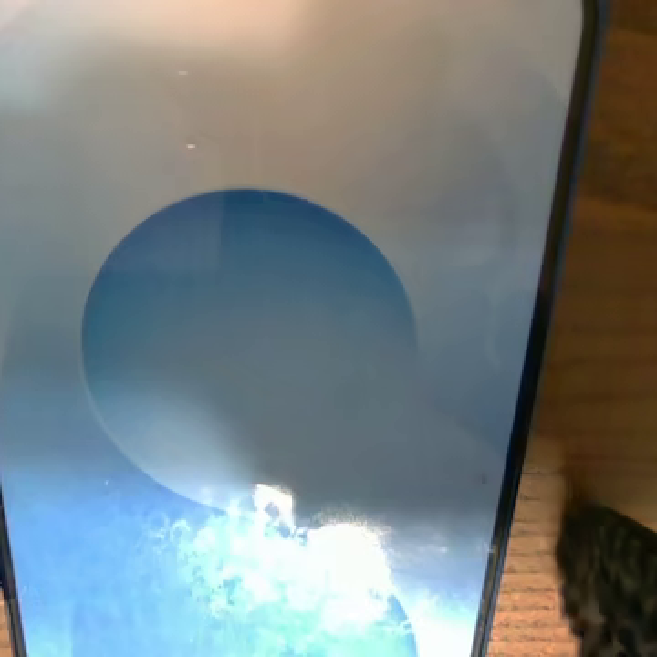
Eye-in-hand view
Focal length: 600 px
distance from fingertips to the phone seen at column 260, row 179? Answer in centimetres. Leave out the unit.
5.7
